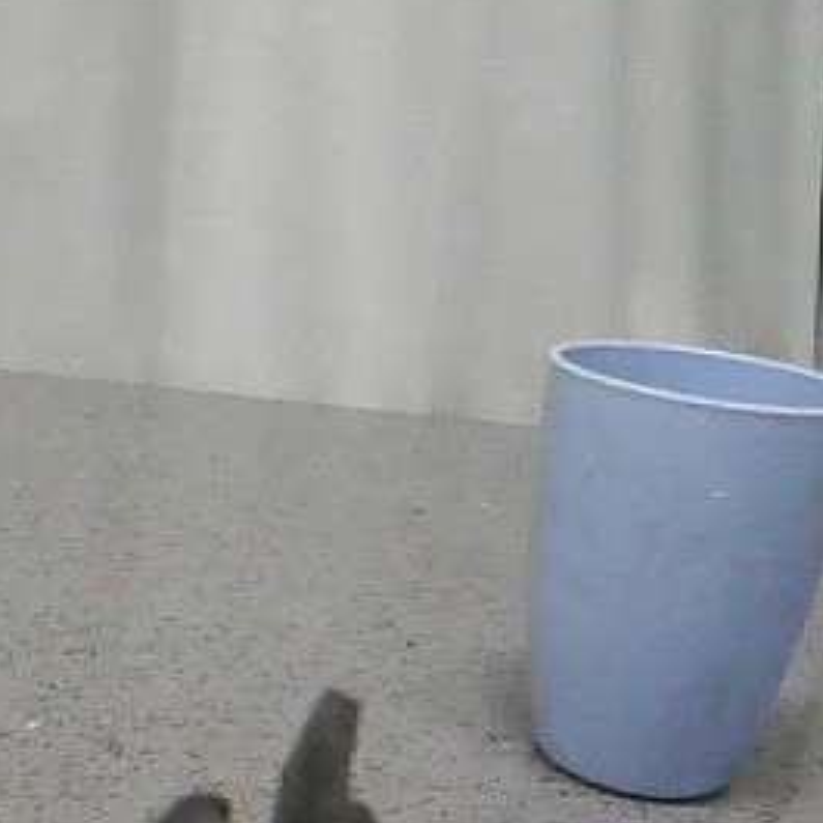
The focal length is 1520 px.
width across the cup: 6.8 centimetres
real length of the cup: 12.1 centimetres
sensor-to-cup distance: 34.9 centimetres
